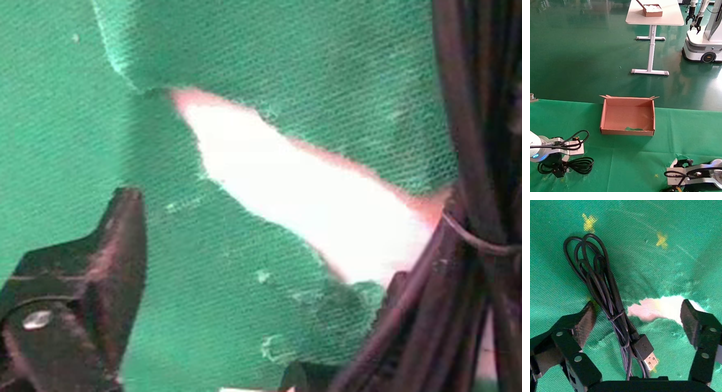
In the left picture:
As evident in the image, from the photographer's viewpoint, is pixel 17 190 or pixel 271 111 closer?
pixel 271 111

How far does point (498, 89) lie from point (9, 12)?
12.4 centimetres

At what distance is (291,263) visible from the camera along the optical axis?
18.5 cm

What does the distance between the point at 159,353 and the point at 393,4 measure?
12.6cm

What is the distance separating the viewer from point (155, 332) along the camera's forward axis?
8.38 inches

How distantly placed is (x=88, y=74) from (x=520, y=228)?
4.40 inches

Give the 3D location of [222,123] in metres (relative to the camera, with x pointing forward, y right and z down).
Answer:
(0.172, -0.009, -0.018)

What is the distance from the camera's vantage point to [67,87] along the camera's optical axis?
0.186 metres

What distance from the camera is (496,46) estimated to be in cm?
12.5

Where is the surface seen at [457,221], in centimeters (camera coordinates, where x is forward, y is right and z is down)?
(13.7, 3.8, 0.5)

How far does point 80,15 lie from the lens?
17.6 centimetres

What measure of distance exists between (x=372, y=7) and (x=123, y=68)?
0.212 ft

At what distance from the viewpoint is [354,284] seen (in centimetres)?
18.1

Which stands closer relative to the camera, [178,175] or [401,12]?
[401,12]

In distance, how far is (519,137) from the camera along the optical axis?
12.4cm

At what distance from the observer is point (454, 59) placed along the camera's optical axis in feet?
0.403

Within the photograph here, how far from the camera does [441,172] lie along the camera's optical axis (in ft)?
0.522

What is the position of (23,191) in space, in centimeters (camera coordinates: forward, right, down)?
(20.7, -6.8, -0.1)

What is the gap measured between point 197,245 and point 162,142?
0.030 meters

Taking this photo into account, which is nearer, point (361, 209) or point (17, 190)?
point (361, 209)

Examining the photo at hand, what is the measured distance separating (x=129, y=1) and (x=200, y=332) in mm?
95
